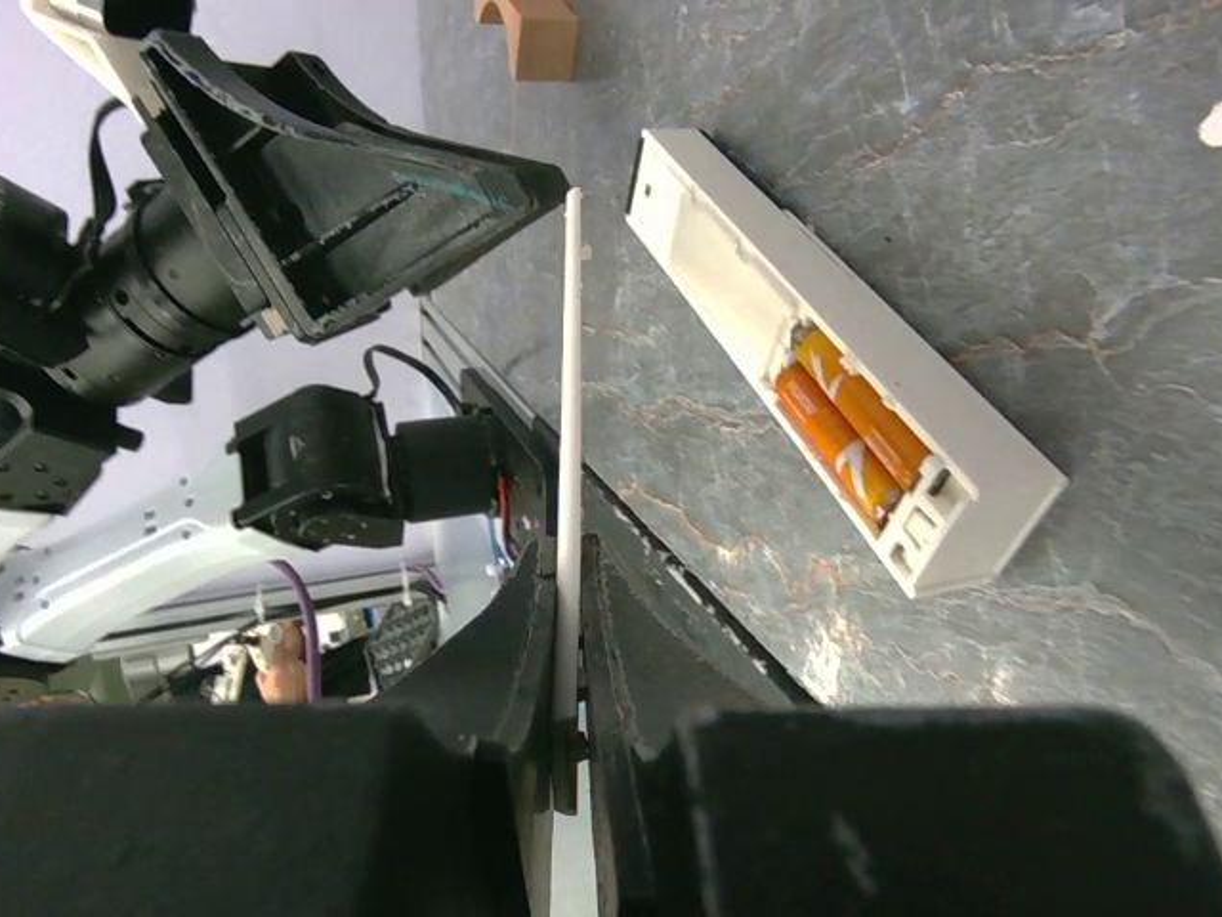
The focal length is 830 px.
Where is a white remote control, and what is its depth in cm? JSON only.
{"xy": [995, 486], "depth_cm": 13.8}
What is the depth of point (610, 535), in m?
0.369
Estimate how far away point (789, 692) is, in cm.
24.2
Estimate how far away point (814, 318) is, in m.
0.174
